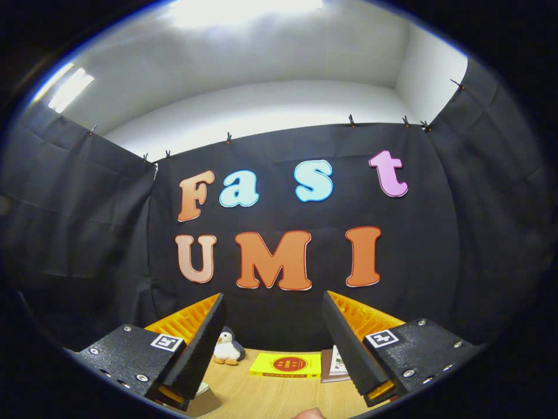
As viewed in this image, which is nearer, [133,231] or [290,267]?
[290,267]

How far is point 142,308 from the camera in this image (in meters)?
0.848

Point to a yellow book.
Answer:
[286, 365]

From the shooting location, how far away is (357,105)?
1634 mm

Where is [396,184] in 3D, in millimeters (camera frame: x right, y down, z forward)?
(585, -150, 820)

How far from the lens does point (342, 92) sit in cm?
171.8

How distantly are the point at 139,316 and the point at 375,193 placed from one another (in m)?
1.641

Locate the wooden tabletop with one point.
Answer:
(272, 396)

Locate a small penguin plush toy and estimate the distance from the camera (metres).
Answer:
(228,347), 0.540 metres

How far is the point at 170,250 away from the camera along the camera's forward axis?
108.0 centimetres

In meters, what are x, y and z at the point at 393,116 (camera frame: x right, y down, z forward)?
(1.250, -1.180, 1.566)

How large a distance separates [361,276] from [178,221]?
112.1cm

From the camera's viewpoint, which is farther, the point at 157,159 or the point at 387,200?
the point at 157,159

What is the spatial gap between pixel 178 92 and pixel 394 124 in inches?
101.36

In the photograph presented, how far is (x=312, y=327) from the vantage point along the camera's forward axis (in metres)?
0.729

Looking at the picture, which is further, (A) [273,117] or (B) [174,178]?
(A) [273,117]

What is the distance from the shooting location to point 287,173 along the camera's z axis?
3.261ft

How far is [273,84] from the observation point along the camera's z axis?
1872 mm

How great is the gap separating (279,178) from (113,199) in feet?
3.746

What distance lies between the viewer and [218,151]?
119.6cm
